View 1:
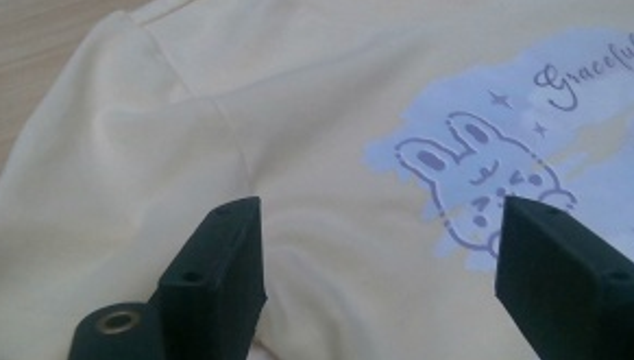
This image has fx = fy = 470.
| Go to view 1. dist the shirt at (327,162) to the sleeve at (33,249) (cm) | 12.6 |
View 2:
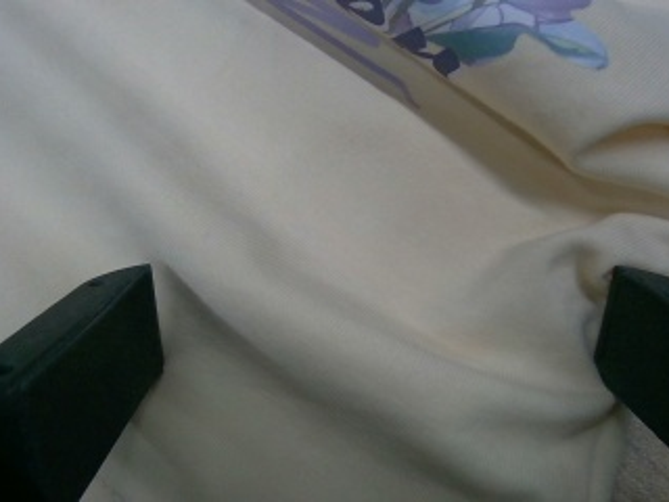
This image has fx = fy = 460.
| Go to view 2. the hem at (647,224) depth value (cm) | 9.0 |
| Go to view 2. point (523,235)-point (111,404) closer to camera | point (111,404) |
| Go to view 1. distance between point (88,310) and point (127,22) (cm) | 16.2 |
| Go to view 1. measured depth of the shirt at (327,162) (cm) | 21.6 |
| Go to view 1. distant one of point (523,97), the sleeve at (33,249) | point (523,97) |
